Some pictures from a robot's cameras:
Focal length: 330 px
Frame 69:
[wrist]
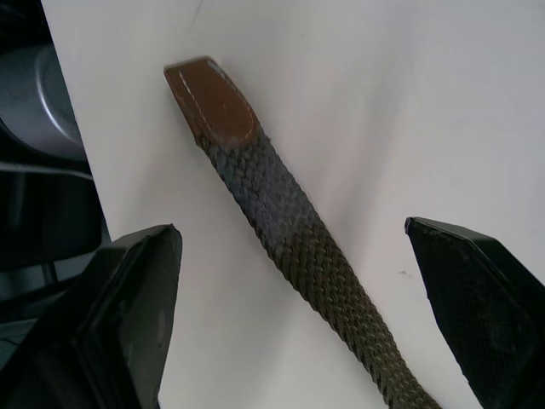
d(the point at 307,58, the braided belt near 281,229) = 7.7 centimetres
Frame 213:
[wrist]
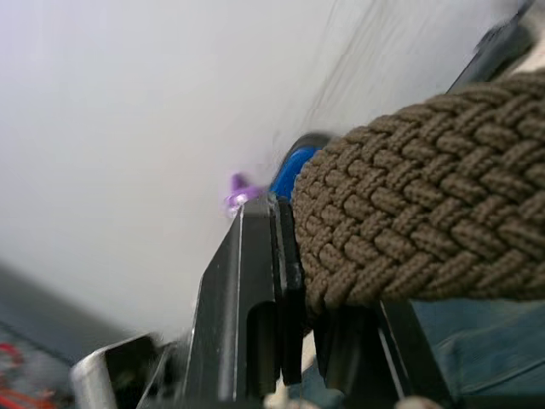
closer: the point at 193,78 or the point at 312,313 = the point at 312,313
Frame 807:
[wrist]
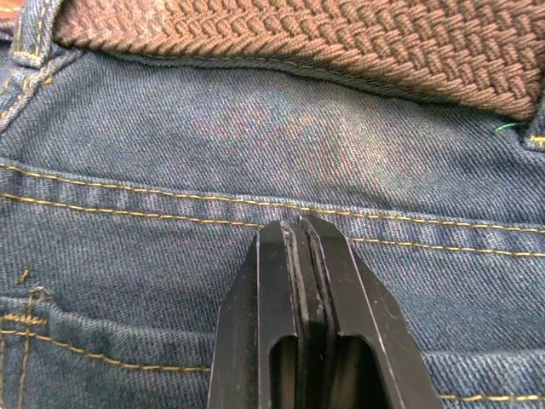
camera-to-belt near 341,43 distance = 10.2 centimetres
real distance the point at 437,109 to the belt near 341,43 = 3.7 centimetres
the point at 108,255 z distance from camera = 9.6 centimetres
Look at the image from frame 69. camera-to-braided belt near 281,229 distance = 13.4 centimetres
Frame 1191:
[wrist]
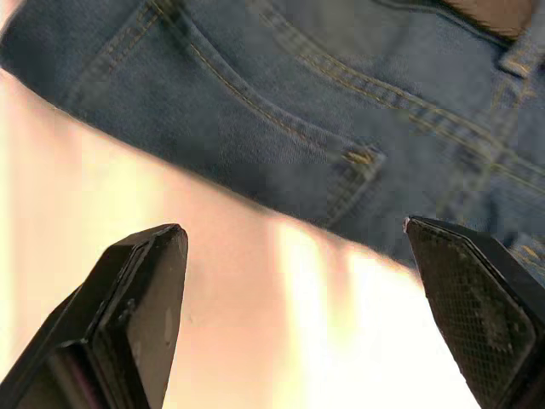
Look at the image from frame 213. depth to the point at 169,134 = 72.1 centimetres
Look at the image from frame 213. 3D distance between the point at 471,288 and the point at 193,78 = 68.4 centimetres
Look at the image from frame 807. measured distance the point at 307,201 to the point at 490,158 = 5.7 centimetres
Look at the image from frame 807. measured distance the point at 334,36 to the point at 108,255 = 9.4 centimetres
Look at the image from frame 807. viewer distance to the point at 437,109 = 10.5 centimetres
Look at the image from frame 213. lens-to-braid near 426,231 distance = 5.7 centimetres
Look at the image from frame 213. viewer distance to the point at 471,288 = 5.5 centimetres
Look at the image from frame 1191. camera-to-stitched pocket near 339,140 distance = 17.2 centimetres
